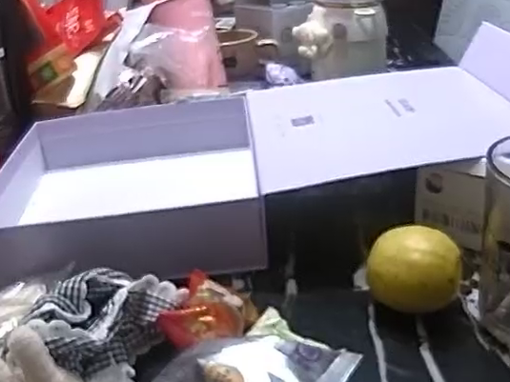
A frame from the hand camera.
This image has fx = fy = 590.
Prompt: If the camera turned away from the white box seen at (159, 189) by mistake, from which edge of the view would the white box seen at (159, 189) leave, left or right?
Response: left

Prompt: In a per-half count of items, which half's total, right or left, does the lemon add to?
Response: right

